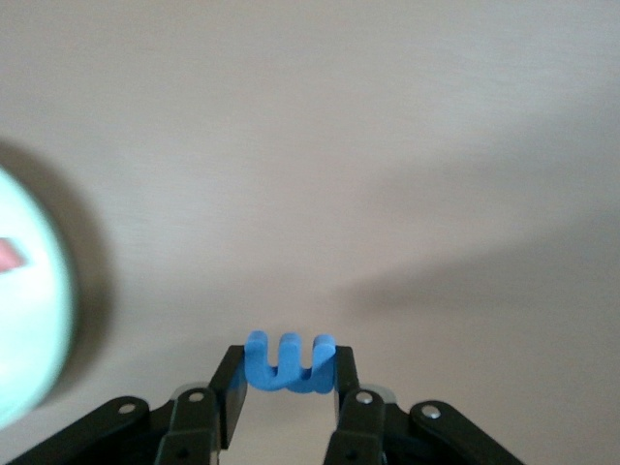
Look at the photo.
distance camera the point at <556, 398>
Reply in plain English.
237 millimeters, roughly.
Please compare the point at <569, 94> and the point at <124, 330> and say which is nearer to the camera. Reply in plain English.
The point at <569, 94> is nearer the lens.
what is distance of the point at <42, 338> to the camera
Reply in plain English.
Close to 250 millimeters.
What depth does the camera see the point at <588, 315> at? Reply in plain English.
About 229 millimeters.
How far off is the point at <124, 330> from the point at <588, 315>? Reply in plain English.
That's roughly 300 millimeters.
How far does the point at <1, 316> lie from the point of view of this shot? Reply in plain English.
Maybe 254 millimeters.
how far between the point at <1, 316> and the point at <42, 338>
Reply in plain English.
Just about 34 millimeters.
